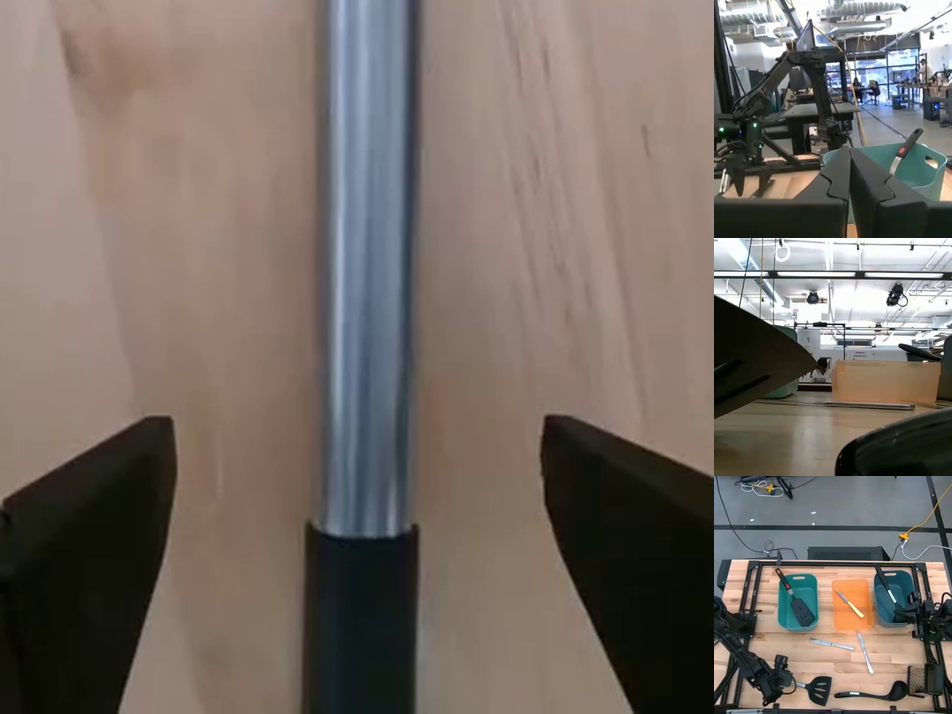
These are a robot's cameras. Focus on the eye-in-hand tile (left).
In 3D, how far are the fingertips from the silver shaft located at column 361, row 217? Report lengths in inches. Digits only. 1.6
